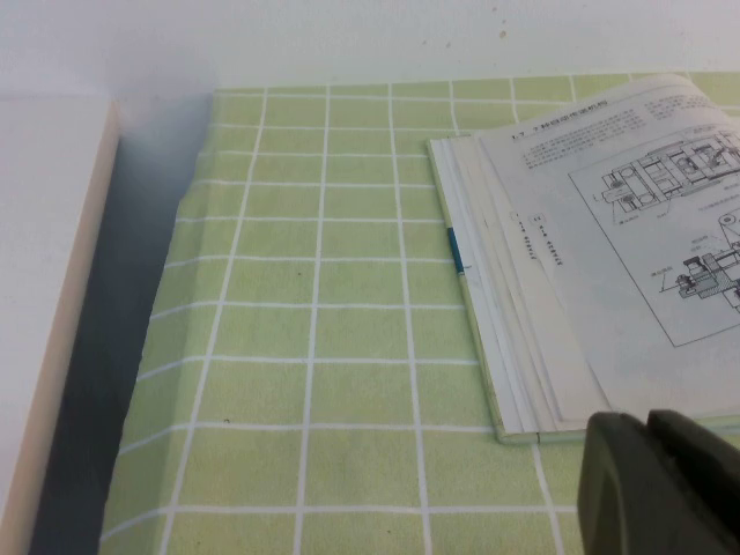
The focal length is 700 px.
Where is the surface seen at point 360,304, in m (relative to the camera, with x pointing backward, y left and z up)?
(-0.358, 0.003, -0.009)

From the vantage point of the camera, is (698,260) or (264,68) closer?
(698,260)

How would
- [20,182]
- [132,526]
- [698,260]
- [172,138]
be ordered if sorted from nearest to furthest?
[132,526]
[698,260]
[20,182]
[172,138]

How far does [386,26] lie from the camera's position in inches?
20.81

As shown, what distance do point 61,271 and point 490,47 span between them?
35.9cm

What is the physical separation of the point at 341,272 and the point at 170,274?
0.309 feet

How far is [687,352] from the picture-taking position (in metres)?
0.32

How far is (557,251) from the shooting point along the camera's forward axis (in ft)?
1.25

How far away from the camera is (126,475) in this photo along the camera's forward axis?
0.946ft

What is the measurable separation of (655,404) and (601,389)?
2.2 centimetres

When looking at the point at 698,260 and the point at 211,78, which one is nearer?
the point at 698,260

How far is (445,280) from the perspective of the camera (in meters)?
0.37

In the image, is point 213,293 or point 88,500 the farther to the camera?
point 88,500

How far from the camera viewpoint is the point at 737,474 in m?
0.09

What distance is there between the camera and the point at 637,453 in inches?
3.70

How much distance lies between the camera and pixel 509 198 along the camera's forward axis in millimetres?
424

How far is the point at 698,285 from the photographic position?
347 millimetres

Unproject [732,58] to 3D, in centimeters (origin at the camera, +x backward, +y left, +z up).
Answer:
(-57.2, -29.9, 18.6)

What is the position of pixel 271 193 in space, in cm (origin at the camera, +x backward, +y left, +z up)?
(-43.5, 5.9, 5.8)

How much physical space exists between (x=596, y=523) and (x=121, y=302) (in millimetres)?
630

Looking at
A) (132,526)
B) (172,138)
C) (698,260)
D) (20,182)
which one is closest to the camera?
(132,526)

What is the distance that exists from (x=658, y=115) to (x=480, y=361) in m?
0.23

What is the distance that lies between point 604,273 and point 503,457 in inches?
5.05
